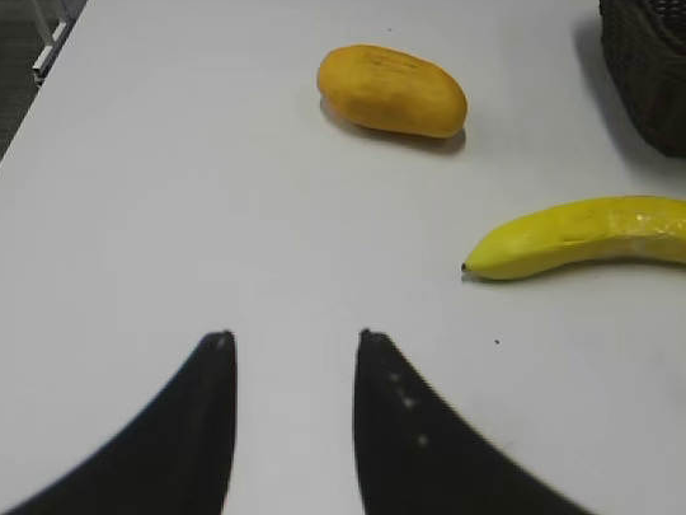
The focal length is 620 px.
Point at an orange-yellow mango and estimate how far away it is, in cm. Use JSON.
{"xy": [393, 92], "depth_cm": 42.3}
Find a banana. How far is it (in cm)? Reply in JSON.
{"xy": [578, 237], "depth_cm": 35.6}
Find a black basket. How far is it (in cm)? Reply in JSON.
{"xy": [644, 28], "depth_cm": 38.5}
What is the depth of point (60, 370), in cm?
35.6
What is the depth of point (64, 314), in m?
0.379
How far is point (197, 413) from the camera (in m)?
0.087
